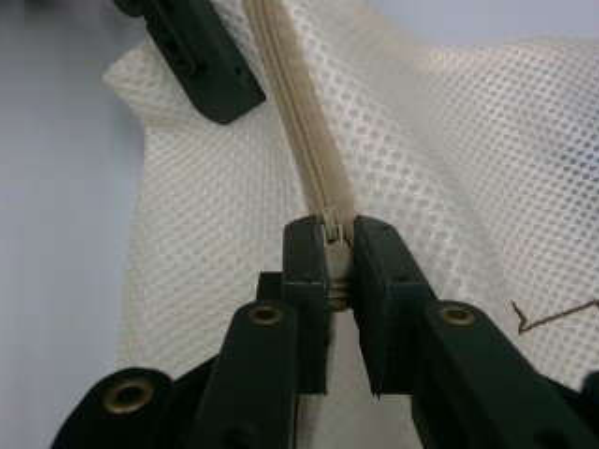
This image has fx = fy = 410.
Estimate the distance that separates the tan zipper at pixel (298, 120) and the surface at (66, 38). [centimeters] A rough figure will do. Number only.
15

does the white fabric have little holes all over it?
Yes, it's covered in small holes.

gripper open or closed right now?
Closed on the pull tab

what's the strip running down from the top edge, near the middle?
It's a tan zipper.

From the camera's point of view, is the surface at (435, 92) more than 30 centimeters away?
no

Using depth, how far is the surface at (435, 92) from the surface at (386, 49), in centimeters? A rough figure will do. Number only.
3

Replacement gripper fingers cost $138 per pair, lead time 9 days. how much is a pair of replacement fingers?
A pair costs $138.

